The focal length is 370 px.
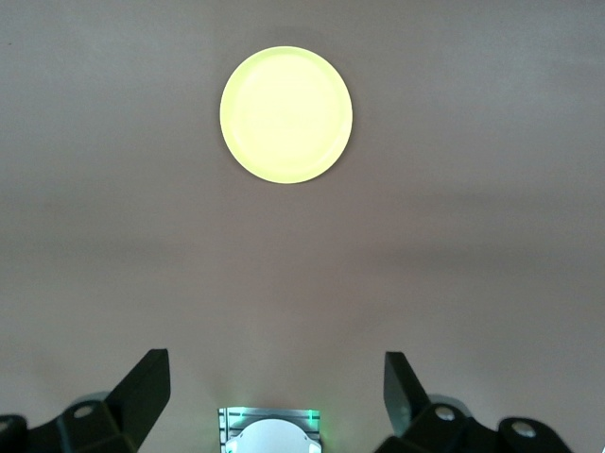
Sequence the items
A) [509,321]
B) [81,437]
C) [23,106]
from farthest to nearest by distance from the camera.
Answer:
[509,321], [23,106], [81,437]

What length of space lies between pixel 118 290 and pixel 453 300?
56.5cm

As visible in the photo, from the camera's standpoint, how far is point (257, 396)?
682 mm

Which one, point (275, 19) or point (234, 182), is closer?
point (275, 19)

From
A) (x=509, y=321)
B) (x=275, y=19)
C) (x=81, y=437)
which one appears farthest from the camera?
(x=509, y=321)

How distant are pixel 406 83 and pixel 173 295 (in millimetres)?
496

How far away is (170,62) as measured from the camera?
505mm

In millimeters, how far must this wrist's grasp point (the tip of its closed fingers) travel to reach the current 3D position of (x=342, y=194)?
417

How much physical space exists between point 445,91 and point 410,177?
13.0 centimetres

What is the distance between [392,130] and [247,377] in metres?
0.496

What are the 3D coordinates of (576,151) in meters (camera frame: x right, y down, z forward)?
(0.401, -0.113, 0.535)

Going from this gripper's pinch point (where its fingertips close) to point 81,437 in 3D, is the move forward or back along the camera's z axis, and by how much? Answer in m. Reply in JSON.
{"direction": "back", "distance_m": 0.069}

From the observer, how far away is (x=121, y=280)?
0.609 m

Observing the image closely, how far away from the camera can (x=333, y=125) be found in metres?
0.524

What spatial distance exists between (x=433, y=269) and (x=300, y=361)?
285mm

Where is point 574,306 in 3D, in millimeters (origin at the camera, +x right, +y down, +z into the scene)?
(457, 133, 614)

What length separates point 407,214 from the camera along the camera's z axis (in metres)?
0.568

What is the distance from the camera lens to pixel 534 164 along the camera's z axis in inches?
21.33

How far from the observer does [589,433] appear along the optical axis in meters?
0.697

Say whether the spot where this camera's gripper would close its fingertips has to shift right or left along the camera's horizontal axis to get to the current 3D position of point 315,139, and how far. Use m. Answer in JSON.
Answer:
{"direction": "right", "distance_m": 0.026}

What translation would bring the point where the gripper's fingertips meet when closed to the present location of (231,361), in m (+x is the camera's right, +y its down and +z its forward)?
(-0.122, 0.182, 0.494)

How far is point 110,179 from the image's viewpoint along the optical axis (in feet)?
1.825

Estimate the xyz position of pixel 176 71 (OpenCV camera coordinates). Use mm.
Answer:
(-180, -220, 508)

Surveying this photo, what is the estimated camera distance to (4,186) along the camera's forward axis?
0.561 meters

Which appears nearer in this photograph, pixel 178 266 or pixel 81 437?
pixel 81 437

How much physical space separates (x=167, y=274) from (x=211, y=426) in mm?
329

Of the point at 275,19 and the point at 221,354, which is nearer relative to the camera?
the point at 275,19
